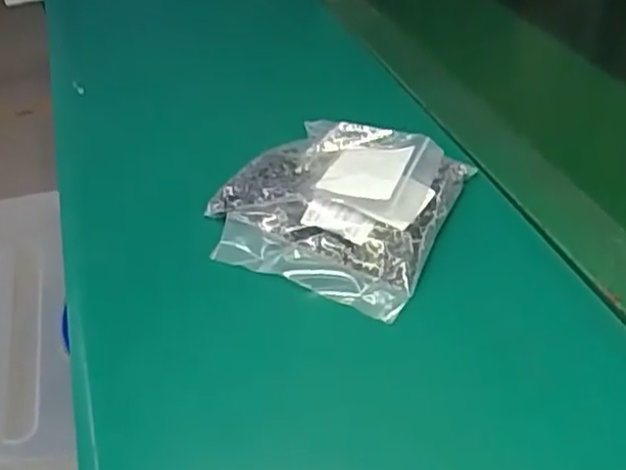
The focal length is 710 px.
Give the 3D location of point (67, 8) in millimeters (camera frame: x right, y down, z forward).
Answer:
(-316, -291, 920)

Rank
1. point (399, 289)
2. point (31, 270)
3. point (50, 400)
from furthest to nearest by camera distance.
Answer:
1. point (31, 270)
2. point (50, 400)
3. point (399, 289)

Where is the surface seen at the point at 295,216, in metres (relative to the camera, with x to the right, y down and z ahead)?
(-0.011, -0.012, 0.459)

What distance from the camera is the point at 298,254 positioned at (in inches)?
17.55

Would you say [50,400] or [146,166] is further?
[146,166]

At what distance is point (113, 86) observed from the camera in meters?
0.958

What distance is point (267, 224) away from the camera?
0.462 m

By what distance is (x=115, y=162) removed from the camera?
3.259 ft

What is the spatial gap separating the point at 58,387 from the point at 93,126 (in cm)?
35.9

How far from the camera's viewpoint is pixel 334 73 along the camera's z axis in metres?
0.889

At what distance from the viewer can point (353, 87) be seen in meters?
0.906

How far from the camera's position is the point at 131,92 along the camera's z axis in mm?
955

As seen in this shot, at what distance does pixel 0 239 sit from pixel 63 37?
300 millimetres

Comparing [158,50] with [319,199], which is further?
[158,50]

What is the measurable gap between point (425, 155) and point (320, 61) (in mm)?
421

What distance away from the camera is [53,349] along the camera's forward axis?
0.901m

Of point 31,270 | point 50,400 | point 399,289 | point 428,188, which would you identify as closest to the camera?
point 399,289

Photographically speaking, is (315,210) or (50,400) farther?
(50,400)

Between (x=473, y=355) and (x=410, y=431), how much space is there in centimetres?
9.1

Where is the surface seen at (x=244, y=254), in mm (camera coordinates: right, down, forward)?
(-44, 13, 454)

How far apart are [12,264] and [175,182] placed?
251 mm

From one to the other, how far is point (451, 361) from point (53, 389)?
0.594 metres

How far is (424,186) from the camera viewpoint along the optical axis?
46.4 cm
